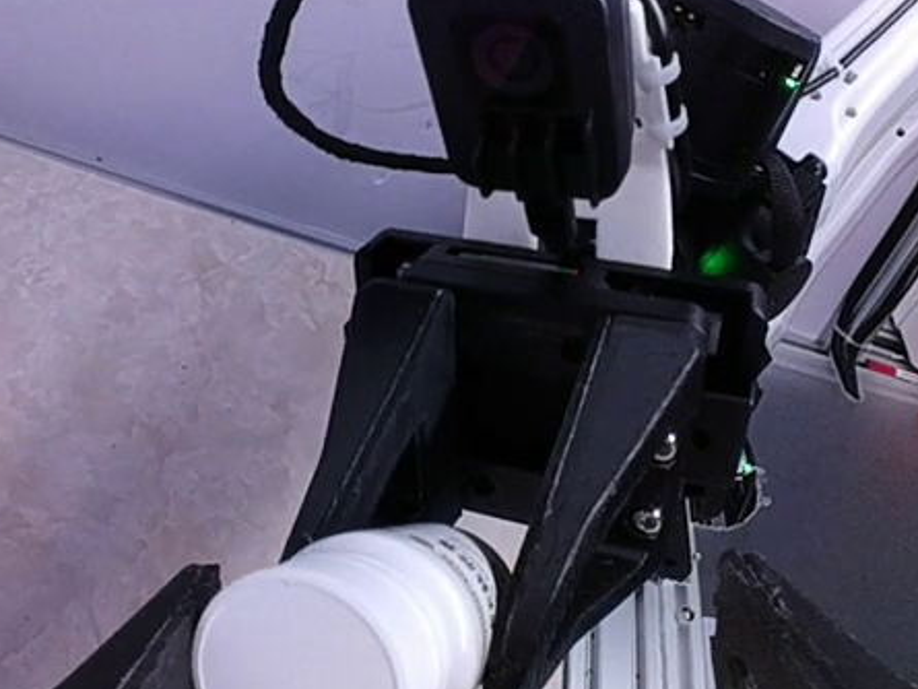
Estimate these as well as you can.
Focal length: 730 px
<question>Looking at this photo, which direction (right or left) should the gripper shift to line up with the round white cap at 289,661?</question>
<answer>Left.</answer>
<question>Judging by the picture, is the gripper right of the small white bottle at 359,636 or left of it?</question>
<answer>Right.</answer>
